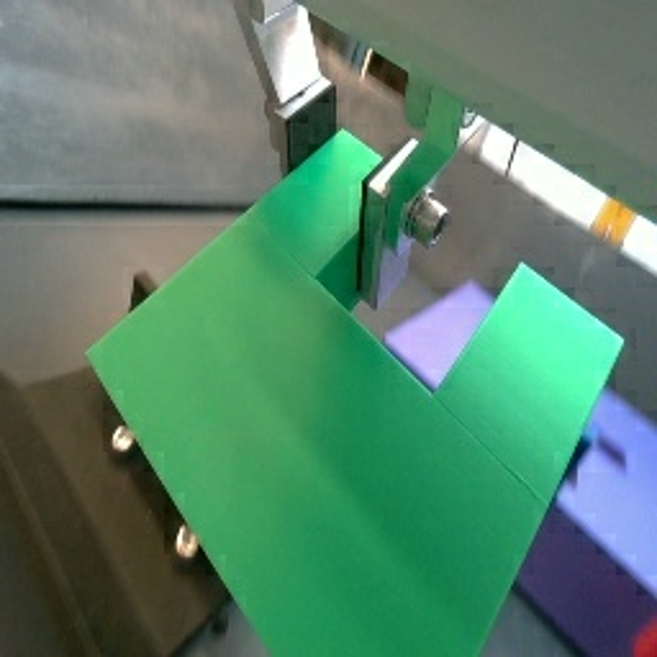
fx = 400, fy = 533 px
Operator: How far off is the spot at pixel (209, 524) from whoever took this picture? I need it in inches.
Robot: 3.4
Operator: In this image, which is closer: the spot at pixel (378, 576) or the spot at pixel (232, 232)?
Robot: spot at pixel (378, 576)
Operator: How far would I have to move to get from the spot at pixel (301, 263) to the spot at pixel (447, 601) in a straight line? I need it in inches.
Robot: 2.9
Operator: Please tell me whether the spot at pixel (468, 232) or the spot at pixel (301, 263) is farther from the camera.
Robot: spot at pixel (468, 232)
